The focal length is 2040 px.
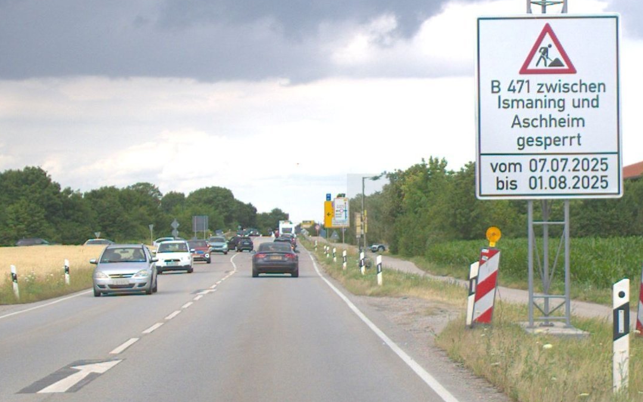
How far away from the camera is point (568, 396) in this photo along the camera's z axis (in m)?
16.7

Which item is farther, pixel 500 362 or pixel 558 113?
pixel 558 113

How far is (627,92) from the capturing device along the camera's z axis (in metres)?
27.8

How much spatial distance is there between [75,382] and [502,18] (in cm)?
1012

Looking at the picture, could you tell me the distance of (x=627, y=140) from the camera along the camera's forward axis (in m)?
27.8

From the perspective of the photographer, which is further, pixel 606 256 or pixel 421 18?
pixel 606 256

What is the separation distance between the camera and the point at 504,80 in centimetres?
2788

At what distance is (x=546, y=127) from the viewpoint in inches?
1096

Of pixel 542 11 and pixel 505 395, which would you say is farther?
pixel 542 11

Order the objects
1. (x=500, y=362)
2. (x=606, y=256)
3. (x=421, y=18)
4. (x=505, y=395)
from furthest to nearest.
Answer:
(x=606, y=256)
(x=421, y=18)
(x=500, y=362)
(x=505, y=395)

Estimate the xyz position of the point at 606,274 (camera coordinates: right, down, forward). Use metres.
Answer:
(8.48, 2.18, 60.75)

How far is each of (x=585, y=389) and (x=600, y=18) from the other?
42.4 ft

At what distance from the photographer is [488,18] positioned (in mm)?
27598

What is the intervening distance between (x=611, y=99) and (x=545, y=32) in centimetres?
127

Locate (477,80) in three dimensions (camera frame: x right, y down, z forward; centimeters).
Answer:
(212, -163, 2786)

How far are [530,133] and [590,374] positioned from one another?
10.3m

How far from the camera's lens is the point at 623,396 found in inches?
623

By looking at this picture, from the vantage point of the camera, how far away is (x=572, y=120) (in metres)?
27.8

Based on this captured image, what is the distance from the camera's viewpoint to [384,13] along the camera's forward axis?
27.8 m

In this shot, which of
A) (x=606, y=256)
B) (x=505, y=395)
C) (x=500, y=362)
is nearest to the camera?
(x=505, y=395)

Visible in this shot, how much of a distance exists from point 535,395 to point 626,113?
34.2 ft

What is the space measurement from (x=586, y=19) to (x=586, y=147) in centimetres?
173

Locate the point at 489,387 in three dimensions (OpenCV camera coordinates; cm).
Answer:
(164, 181, 1993)
